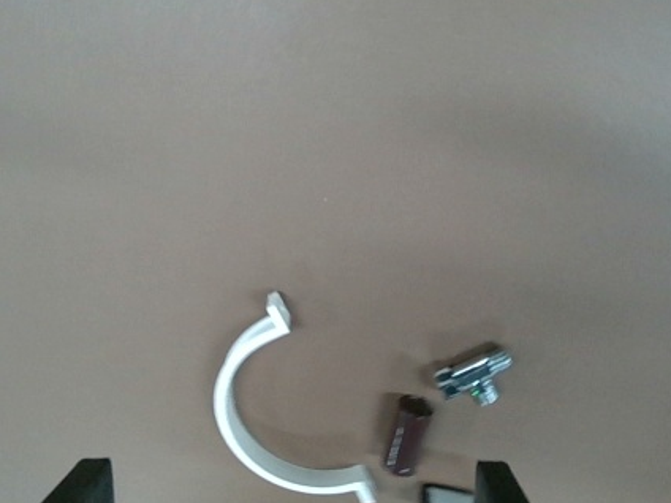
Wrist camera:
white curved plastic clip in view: Yes.
